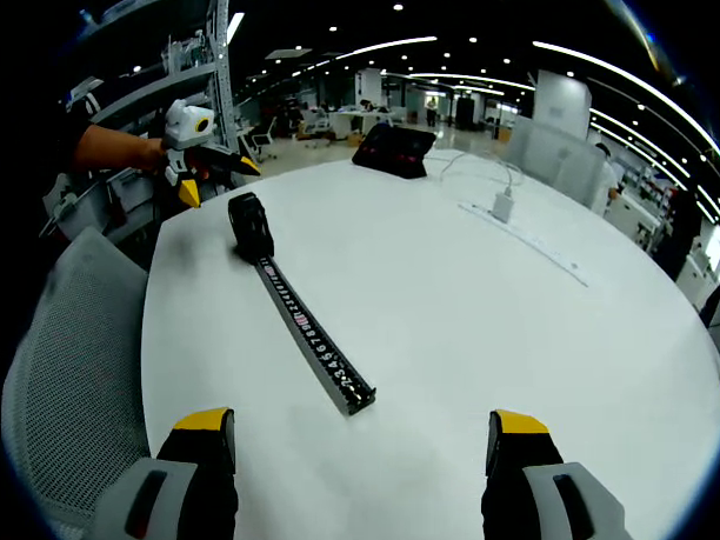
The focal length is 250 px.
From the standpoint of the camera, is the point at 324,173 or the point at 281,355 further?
the point at 324,173

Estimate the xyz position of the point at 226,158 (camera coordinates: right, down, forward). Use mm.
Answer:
(-222, -192, 346)

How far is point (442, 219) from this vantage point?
15.31 inches

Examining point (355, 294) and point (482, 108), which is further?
point (482, 108)

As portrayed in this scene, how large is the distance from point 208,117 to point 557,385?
0.572 m

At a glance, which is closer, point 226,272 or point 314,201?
point 226,272

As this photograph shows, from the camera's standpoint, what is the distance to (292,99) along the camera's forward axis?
4547mm

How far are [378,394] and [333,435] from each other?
49mm

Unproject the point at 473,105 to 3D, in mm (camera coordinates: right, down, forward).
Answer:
(2591, -3891, 4431)

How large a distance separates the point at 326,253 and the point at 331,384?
0.593 feet

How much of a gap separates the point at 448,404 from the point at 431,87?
252.56 inches

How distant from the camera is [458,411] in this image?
162mm

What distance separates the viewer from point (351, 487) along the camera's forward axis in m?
0.122

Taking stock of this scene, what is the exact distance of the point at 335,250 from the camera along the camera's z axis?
330mm

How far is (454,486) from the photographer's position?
11.5 centimetres

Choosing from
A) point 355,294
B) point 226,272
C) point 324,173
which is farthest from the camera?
point 324,173

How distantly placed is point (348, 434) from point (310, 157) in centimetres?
363.7

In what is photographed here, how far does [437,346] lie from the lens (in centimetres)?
21.1

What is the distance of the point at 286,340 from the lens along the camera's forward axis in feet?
0.733

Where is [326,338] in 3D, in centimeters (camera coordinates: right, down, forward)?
(-2.9, 5.9, 21.0)

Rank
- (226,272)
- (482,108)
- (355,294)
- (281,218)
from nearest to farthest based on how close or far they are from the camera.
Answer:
(355,294) → (226,272) → (281,218) → (482,108)

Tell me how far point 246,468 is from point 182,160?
15.60 inches

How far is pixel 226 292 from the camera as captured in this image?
27.9 centimetres
